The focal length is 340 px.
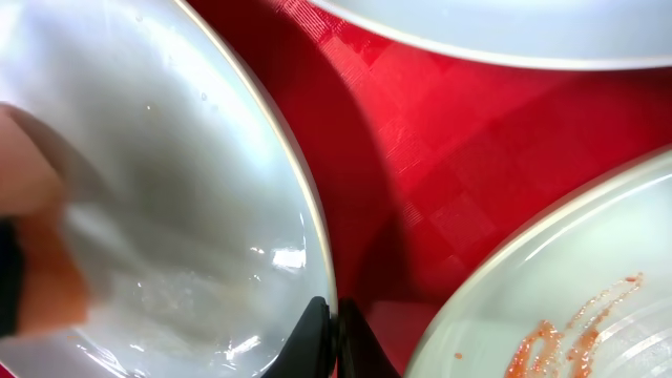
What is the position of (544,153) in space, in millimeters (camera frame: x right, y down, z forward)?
(49, -8, 78)

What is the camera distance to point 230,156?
0.321 ft

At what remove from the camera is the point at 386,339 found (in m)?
0.109

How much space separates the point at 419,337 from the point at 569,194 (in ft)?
0.194

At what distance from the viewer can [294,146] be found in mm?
93

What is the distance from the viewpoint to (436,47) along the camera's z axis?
76mm

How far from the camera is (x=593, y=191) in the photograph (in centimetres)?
7.7

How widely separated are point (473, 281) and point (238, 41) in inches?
3.50

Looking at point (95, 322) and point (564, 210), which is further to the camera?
point (95, 322)

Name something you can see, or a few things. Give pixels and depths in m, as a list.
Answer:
- back plate (505,25): 0.070 m

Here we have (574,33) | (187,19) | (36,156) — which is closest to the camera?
(574,33)

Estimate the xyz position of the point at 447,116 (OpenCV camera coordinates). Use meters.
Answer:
(0.028, -0.017, 0.081)

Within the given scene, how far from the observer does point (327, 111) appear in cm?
9.0

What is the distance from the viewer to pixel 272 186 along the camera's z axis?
0.096m

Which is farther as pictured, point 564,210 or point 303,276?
point 303,276

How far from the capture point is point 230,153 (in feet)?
0.320

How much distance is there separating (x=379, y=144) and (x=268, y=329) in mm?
72
